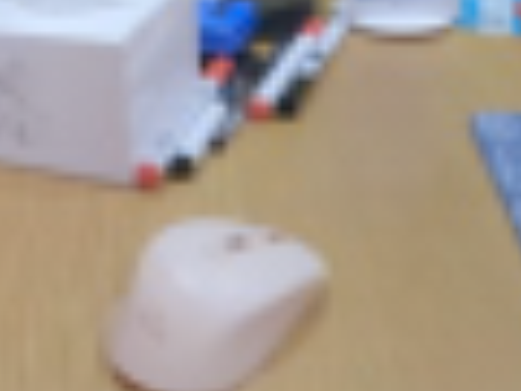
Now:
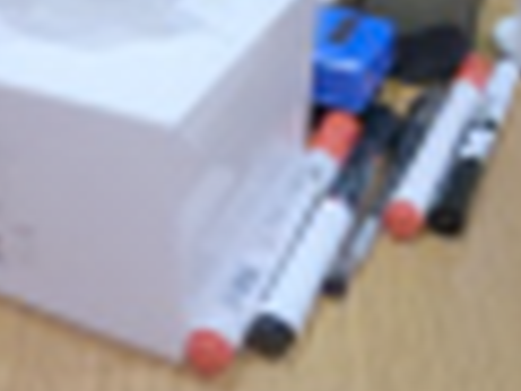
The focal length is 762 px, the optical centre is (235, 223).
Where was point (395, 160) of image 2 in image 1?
[254, 78]
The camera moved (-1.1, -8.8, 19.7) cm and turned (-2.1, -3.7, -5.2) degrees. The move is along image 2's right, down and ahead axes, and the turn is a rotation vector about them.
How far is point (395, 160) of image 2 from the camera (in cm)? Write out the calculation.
Match in image 1: (254, 78)
Lens distortion: small
With the camera's turn undone = (254, 78) rotated by (2.1, 3.7, 5.2) degrees = (318, 53)
Disparity in y = 53 − 160 = -107 px
Pixels from centre = 53 − 223 = -170 px
Depth = (focal length × move down − pixels from centre × move ahead) ÷ disparity = (762 × (-8.8) − (-170) × 19.7) ÷ (-107) = (-6705.6 − (-3349)) ÷ (-107) = -3356.6 ÷ (-107) = 31.4 cm
